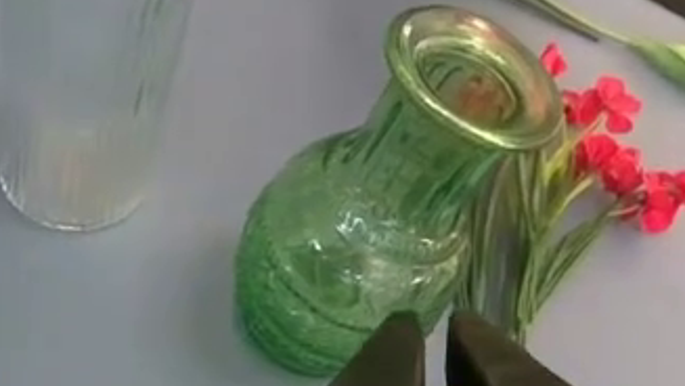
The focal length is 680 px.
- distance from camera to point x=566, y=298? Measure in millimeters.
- It's about 326mm away.
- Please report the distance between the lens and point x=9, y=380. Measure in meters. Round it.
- Approximately 0.21m.
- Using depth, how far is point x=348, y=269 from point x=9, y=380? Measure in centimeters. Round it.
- I'd say 11cm.
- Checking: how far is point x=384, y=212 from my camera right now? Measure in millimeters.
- Its depth is about 189mm.
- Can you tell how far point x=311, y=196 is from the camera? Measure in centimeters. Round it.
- It's about 20cm away.
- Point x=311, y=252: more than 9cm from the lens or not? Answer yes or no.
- Yes.
